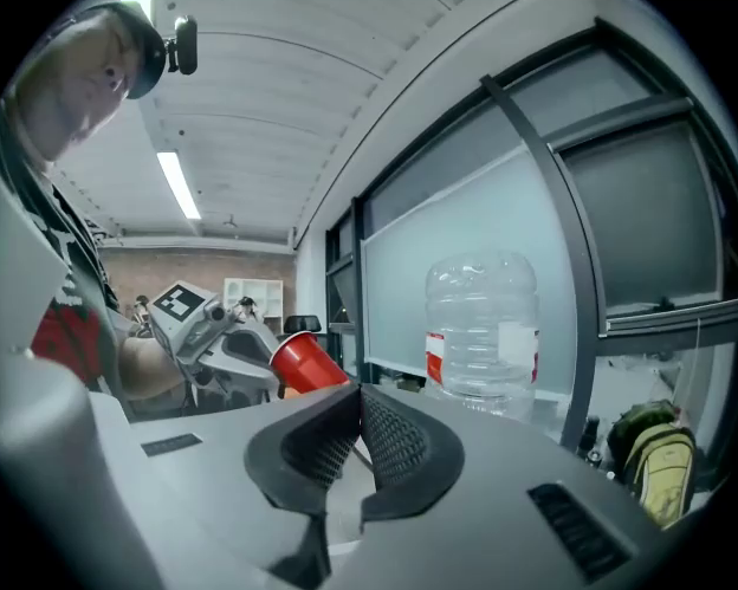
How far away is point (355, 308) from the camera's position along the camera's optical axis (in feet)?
6.037

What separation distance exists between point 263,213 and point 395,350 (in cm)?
276.6

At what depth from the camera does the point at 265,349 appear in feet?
0.660

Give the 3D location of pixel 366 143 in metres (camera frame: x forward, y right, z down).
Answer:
(1.240, -0.022, -1.274)

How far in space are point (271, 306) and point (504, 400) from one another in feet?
10.672

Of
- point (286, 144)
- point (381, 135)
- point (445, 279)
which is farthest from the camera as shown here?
point (286, 144)

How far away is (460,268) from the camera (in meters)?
0.307

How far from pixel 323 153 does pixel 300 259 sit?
1839mm

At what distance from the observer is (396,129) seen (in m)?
1.073

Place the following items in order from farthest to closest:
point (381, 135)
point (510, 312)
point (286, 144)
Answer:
point (286, 144) > point (381, 135) > point (510, 312)

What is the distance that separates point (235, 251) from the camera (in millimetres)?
2818

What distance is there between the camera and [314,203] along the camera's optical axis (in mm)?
2214

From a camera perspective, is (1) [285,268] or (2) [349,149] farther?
(1) [285,268]

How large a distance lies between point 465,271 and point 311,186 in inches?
94.15

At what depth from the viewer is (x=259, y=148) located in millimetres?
1308

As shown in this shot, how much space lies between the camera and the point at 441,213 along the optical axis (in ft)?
3.515

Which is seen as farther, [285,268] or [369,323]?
[285,268]

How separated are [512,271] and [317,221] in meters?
2.622

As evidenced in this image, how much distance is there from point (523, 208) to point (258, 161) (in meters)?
2.327

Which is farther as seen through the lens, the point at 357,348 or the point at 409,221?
the point at 357,348

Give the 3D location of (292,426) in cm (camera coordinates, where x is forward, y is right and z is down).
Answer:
(5.7, -2.9, 5.1)

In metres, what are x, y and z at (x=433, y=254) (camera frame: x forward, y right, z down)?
(1.139, 0.429, -0.268)

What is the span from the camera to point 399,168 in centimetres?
141.0
